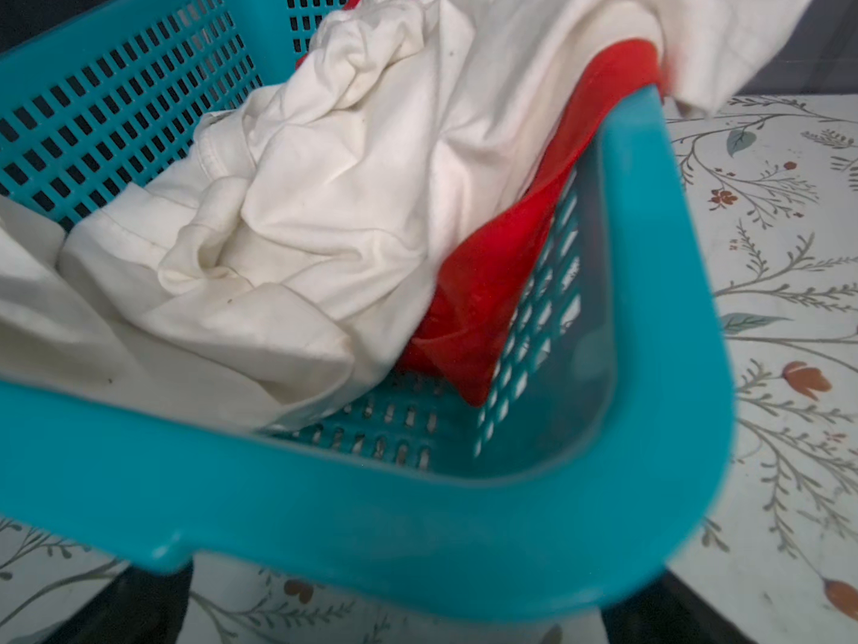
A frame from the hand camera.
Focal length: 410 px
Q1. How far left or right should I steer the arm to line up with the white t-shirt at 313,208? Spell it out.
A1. Three centimetres to the left.

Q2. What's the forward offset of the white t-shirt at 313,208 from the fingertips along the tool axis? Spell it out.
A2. Eleven centimetres.

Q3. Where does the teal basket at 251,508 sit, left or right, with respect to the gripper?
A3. Left.

